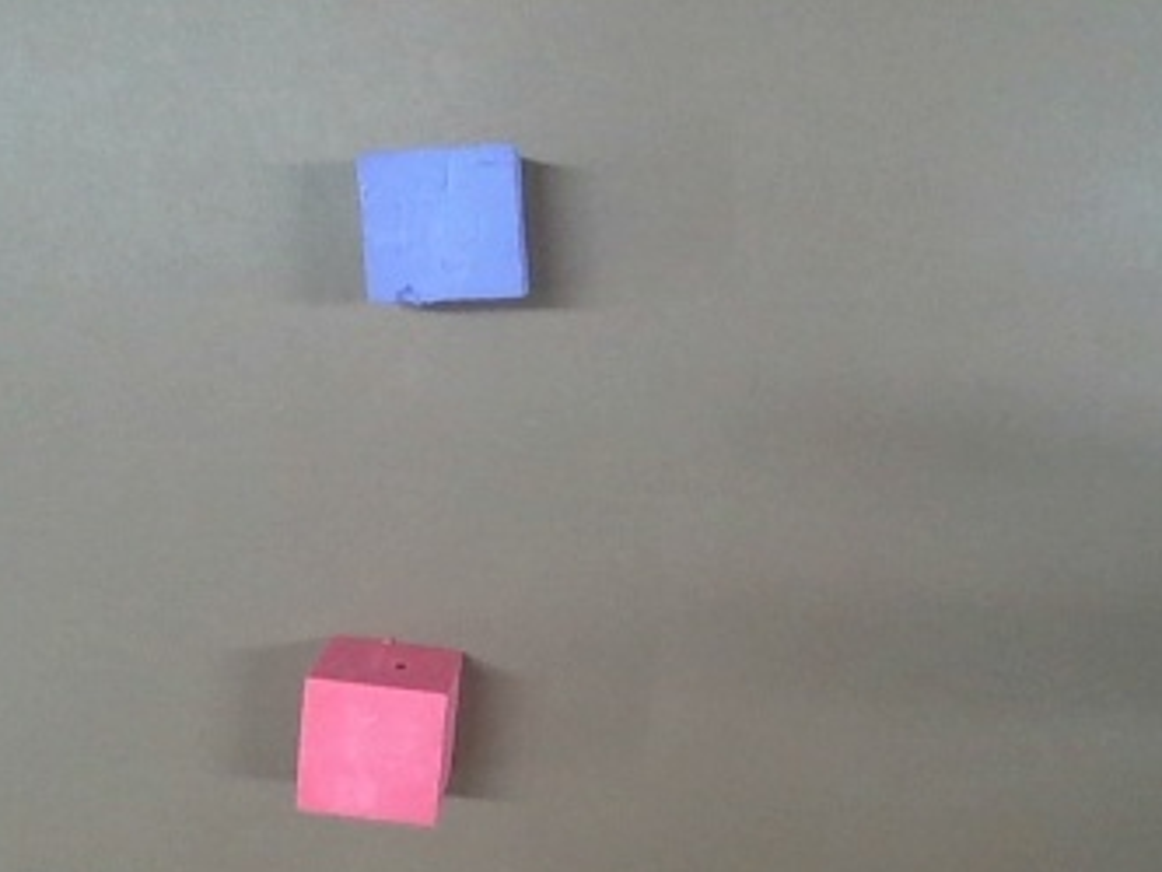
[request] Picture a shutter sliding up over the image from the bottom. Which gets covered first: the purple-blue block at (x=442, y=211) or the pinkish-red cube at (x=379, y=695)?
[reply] the pinkish-red cube
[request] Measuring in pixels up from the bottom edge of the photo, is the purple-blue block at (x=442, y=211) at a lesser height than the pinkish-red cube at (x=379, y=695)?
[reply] no
